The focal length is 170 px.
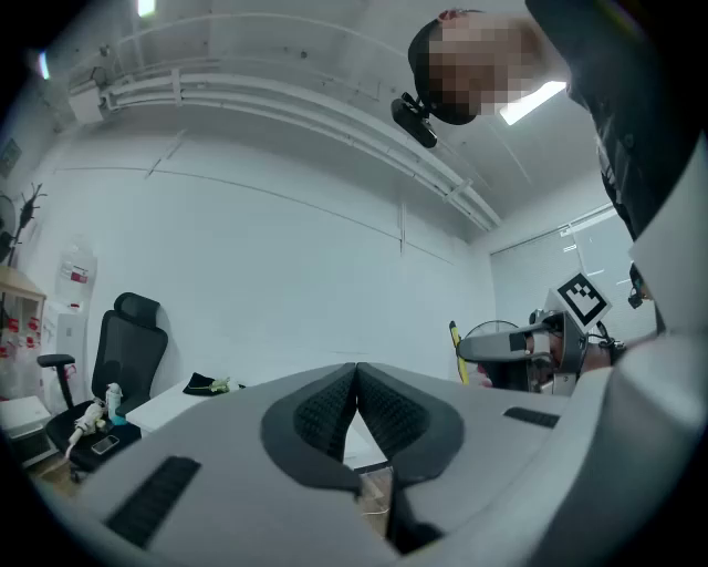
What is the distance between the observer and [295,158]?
142.0 centimetres

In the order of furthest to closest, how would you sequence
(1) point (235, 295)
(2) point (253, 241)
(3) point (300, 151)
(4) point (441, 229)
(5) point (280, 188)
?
(4) point (441, 229)
(3) point (300, 151)
(5) point (280, 188)
(2) point (253, 241)
(1) point (235, 295)

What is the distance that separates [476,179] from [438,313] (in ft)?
6.536

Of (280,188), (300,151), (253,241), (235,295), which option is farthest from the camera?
(300,151)

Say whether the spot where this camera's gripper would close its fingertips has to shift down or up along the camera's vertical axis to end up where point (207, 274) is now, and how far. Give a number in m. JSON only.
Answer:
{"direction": "up", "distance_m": 0.111}

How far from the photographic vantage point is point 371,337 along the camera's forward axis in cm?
127.2

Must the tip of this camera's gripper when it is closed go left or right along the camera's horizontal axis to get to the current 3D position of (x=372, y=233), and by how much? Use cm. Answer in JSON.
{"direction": "right", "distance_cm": 15.9}

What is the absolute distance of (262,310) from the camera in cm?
101.3

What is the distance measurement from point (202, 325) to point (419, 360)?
1728mm

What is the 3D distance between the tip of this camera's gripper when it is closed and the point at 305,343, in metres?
1.080

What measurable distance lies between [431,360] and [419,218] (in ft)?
5.309

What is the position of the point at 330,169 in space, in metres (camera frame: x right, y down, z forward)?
(-0.257, -1.183, 1.550)

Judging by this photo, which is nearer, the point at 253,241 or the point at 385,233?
the point at 253,241

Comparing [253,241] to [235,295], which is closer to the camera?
[235,295]

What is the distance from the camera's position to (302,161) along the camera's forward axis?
1.443 m

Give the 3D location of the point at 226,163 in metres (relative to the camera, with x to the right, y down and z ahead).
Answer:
(-1.183, -1.101, 1.115)

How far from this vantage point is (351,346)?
118.9 centimetres

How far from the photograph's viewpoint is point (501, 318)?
1.747 metres

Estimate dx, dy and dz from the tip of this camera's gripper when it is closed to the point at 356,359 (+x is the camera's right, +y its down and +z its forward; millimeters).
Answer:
(8, 520, 1070)

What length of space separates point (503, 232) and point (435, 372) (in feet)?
6.804

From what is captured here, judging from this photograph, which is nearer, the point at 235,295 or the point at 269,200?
the point at 235,295

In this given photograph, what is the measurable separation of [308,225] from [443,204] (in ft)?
7.057

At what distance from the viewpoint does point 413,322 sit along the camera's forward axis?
1476 millimetres

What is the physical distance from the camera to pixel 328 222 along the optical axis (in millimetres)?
1379

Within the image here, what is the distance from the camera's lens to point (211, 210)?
1.001 m

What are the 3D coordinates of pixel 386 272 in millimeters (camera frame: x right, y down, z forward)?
(289, -87, 1490)

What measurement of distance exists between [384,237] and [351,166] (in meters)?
0.945
